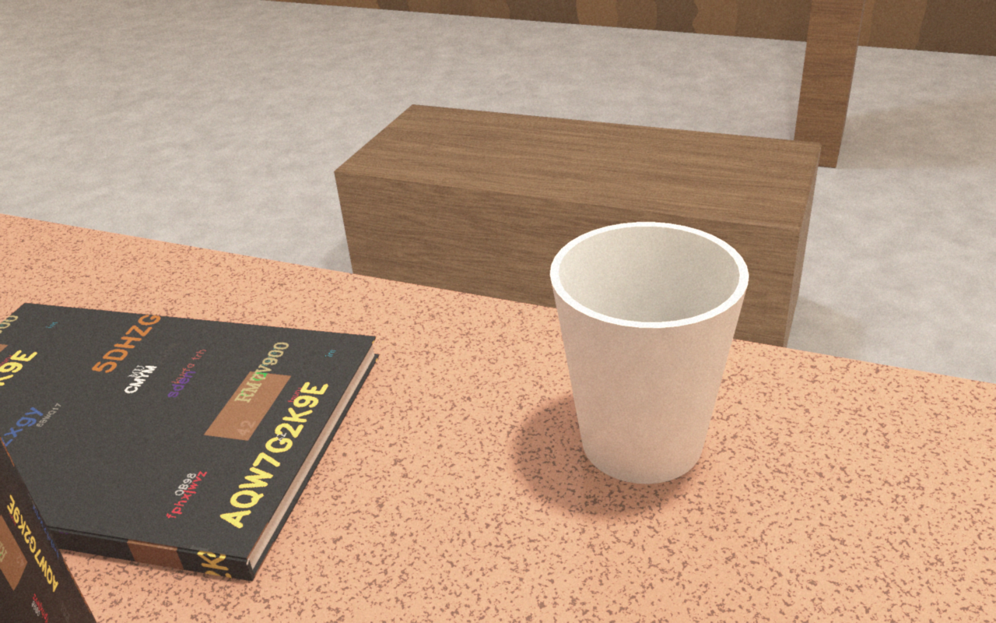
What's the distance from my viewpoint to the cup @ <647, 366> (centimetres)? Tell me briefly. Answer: It's roughly 31.2 cm from the lens.
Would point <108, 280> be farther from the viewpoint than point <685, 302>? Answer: yes
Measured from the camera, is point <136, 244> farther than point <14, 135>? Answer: no
